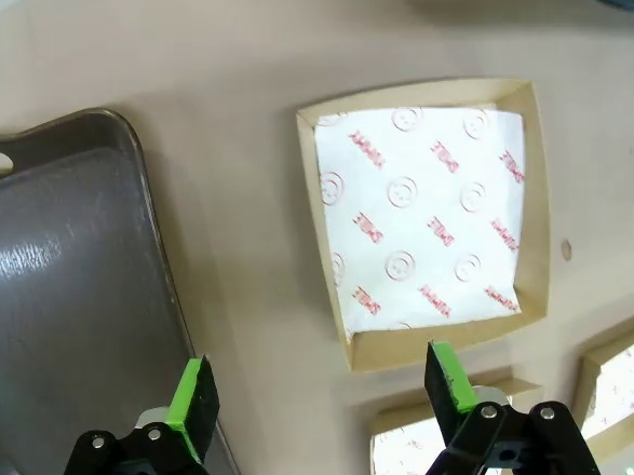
> What's the range from the camera to the spot at pixel x=199, y=371? Use meters. Round it. Leave out the unit.
0.12
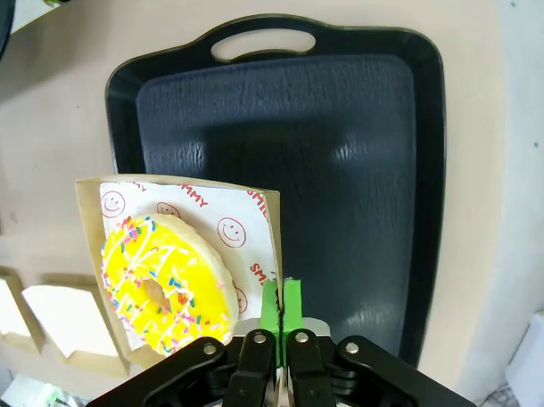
> What's the range from the camera to the spot at pixel x=266, y=77? Use meters. Round it. Leave out the unit.
0.26
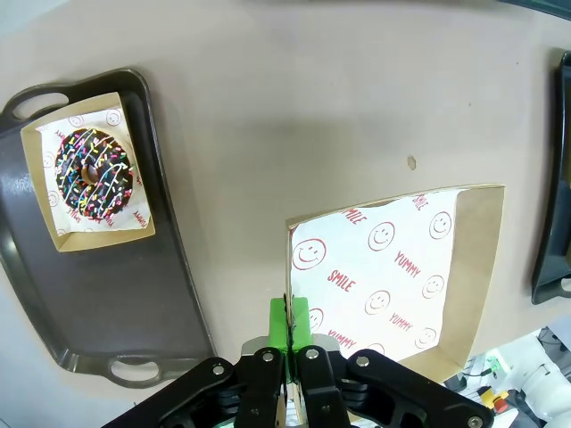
> What's the range from the camera to the spot at pixel x=499, y=85? Use meters. Round it. Leave out the unit.
0.30
